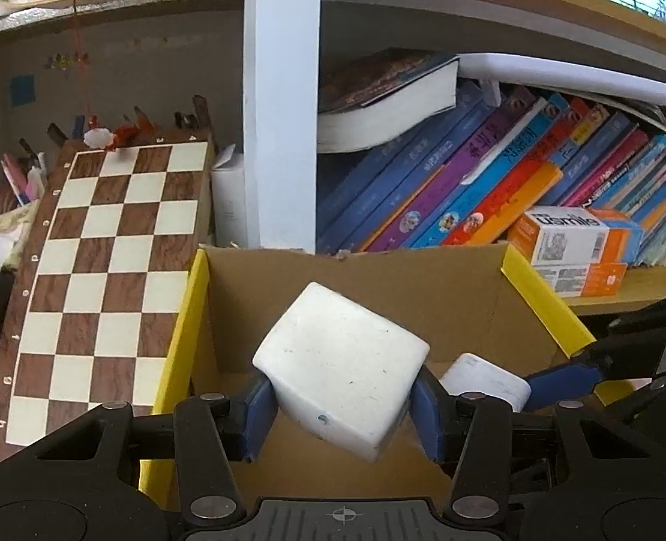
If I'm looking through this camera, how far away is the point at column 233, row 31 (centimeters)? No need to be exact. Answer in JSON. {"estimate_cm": 50}
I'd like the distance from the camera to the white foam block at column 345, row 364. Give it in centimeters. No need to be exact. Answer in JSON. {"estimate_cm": 14}
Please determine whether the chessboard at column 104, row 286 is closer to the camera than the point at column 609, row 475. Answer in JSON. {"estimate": false}
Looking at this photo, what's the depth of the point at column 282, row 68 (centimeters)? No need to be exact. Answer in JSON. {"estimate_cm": 26}
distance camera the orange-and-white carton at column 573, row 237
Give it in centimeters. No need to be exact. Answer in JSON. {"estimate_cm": 38}
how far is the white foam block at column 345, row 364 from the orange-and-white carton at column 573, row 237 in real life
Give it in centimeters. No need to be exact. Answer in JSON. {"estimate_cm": 33}
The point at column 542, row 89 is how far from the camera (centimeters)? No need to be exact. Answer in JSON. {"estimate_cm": 37}
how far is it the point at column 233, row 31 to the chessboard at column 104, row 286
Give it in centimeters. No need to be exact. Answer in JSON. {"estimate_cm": 38}
